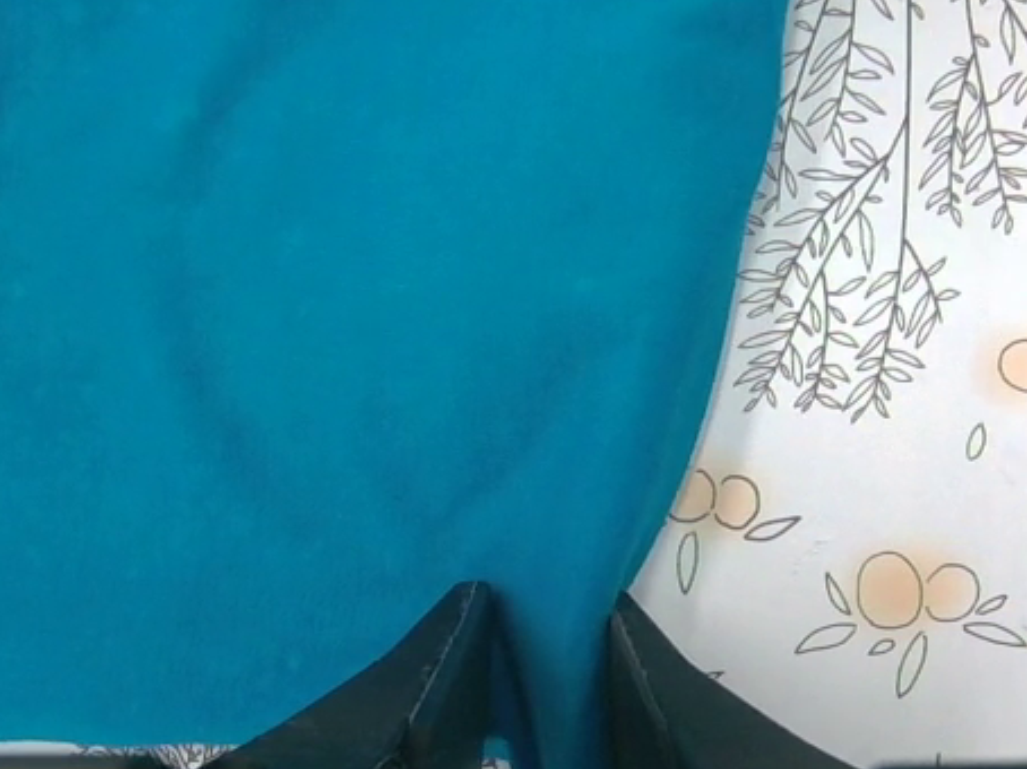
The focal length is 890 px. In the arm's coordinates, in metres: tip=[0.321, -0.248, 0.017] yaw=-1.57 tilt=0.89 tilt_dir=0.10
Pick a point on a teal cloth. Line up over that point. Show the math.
Teal cloth: pixel (299, 333)
Where the gripper would land: (541, 606)
Offset right in the picture ≈ -0.042 m
Offset up in the picture ≈ 0.047 m
Picture right, in the arm's axes = (cos(yaw), sin(yaw)) = (cos(-1.57), sin(-1.57)) = (0.001, -1.000)
Picture up, in the arm's axes = (-sin(yaw), cos(yaw)) = (1.000, 0.001)
Move = offset right × picture right + offset up × picture up = -0.042 × (0.001, -1.000) + 0.047 × (1.000, 0.001) = (0.047, 0.042) m
Target = tip + move = (0.321, -0.248) + (0.047, 0.042) = (0.368, -0.206) m
Length of the move = √(0.047² + 0.042²) = 0.063 m
Lined up already (within 0.02 m)? 0.063 ≥ 0.02, so no
